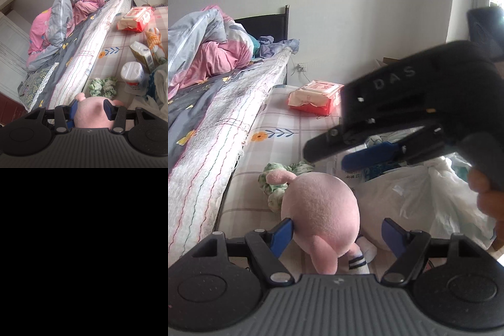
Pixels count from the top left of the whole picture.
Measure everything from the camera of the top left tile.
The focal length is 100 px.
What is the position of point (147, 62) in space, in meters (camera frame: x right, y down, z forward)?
(0.136, -0.045, 0.171)

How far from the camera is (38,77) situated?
20.82 inches

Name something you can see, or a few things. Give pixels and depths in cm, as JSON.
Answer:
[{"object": "tissue pack", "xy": [142, 57], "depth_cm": 16.3}, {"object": "red wipes pack", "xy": [136, 19], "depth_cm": 25.7}, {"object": "white-capped canister", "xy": [132, 76], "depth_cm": 17.2}, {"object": "orange checked soft toy", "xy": [154, 37], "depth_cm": 18.9}, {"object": "scrunched green cloth", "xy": [102, 86], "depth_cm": 26.3}]

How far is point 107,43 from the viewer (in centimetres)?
37.4

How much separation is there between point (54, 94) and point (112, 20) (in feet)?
1.607

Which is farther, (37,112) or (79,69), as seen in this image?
(79,69)

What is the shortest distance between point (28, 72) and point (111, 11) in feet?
3.642

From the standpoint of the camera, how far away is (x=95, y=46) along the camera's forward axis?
1.202 feet

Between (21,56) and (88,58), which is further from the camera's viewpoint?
(21,56)

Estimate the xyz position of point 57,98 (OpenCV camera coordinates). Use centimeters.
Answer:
(-8.5, 4.6, 29.8)

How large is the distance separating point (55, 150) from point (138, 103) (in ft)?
0.479

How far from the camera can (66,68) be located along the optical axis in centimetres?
40.0

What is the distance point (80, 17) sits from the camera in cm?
85.8

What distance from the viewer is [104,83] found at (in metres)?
0.256

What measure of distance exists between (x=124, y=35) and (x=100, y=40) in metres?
0.107

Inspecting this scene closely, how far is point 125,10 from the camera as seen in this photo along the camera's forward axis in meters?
0.676

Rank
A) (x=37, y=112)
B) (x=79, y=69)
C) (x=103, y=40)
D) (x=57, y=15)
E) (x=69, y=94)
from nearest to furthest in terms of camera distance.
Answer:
(x=37, y=112) → (x=69, y=94) → (x=79, y=69) → (x=103, y=40) → (x=57, y=15)

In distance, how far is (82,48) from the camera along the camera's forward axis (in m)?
0.371
